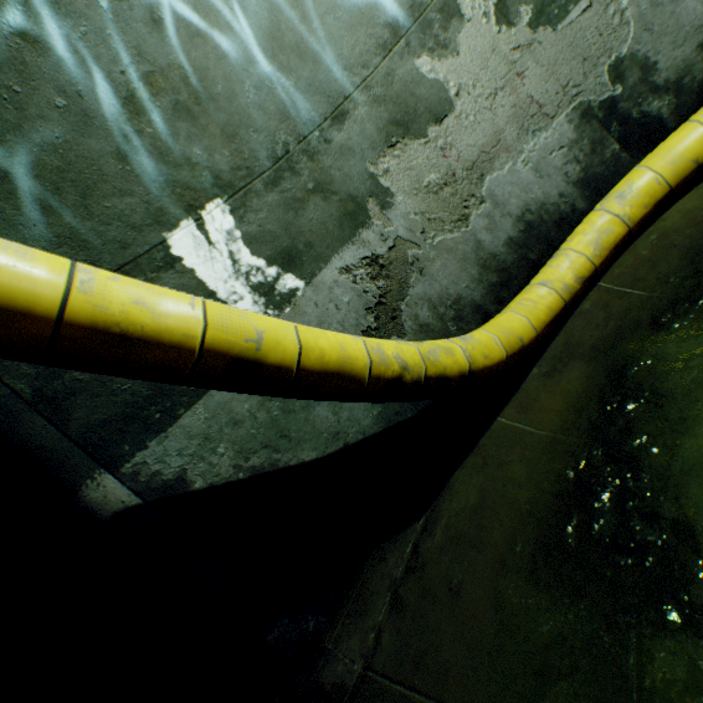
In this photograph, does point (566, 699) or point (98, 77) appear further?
point (98, 77)

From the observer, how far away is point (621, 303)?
10.9 feet

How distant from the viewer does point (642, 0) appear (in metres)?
3.28

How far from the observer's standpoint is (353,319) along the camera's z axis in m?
3.43

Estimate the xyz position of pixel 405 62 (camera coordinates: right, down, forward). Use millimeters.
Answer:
(503, -2659, 3633)

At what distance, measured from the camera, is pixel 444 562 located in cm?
259

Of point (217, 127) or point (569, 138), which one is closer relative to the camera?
point (217, 127)

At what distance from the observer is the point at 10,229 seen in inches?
90.9

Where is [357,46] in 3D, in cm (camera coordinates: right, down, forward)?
(5, -272, 353)

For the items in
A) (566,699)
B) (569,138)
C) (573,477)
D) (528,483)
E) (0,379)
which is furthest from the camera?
(569,138)

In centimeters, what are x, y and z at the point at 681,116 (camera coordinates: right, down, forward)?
(300, -214, 351)

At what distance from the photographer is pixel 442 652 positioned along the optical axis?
2.18 metres

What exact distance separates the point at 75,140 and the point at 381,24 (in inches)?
108

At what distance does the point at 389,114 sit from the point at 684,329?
9.91ft

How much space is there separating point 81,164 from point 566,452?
3.71 m

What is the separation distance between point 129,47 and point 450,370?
3048 millimetres

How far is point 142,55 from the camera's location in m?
2.73

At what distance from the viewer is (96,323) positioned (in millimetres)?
1463

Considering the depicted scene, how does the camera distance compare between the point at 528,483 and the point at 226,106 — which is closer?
the point at 528,483

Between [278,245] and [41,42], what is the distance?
1.79 metres

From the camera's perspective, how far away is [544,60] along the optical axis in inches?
141

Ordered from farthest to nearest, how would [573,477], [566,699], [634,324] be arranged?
[634,324] → [573,477] → [566,699]

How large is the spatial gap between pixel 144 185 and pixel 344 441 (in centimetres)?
234
